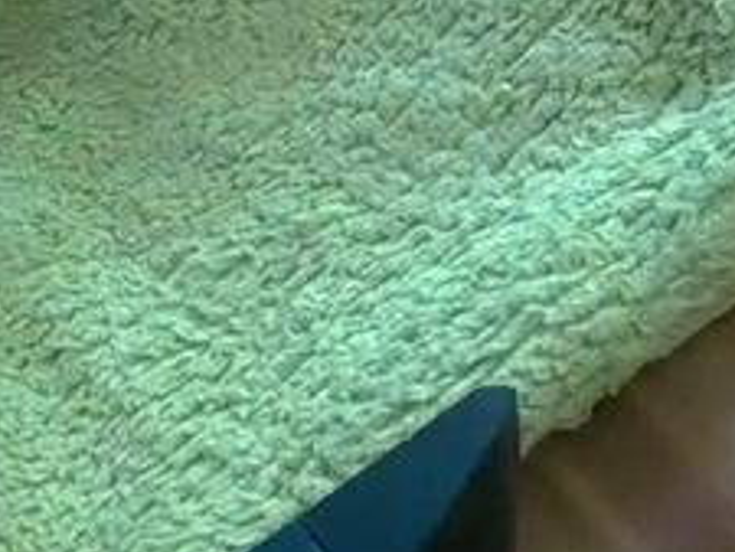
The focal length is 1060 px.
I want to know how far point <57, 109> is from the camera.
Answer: 0.203 m
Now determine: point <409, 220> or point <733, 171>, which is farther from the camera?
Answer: point <409, 220>
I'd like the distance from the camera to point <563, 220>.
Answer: 0.134 m
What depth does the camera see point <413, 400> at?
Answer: 0.139 m
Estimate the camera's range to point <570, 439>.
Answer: 0.138 m
